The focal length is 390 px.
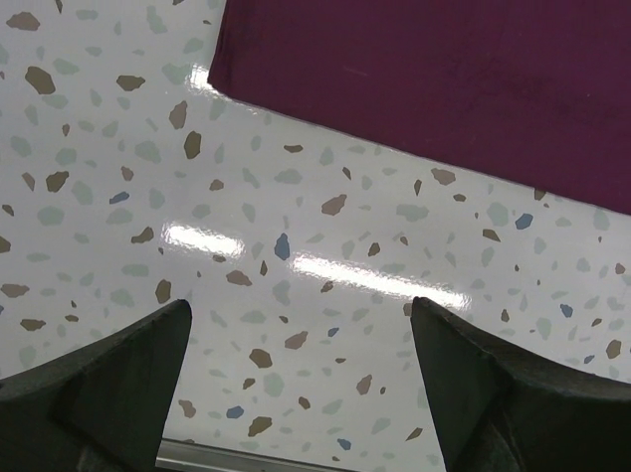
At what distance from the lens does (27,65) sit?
27.5 cm

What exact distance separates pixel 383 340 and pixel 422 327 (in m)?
0.208

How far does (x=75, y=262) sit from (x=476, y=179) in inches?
12.75

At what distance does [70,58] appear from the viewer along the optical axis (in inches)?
10.83

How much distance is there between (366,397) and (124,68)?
1.075 feet

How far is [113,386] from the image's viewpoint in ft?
0.298

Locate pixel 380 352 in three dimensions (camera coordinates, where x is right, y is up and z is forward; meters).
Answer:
(0.057, -0.101, 0.334)

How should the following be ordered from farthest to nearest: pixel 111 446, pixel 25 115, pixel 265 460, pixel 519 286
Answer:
pixel 265 460
pixel 519 286
pixel 25 115
pixel 111 446

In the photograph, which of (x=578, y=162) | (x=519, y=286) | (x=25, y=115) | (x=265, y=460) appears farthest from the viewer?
(x=265, y=460)

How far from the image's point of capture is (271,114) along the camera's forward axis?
0.290 metres

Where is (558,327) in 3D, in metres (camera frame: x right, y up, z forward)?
(0.217, -0.082, 0.337)

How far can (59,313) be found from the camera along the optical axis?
0.314 meters

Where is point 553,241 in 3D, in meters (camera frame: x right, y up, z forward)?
(0.201, -0.005, 0.320)

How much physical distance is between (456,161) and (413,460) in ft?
0.910

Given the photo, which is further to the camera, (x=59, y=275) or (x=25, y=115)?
(x=59, y=275)

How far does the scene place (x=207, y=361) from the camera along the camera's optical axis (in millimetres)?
329

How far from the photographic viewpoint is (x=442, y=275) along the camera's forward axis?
0.322 m

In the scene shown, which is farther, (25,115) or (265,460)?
(265,460)

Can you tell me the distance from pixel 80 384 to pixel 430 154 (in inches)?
10.86

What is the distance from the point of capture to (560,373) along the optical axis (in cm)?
7.6

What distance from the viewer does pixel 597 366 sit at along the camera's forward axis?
13.67 inches

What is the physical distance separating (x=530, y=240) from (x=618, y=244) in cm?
7.9

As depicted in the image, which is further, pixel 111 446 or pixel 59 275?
pixel 59 275
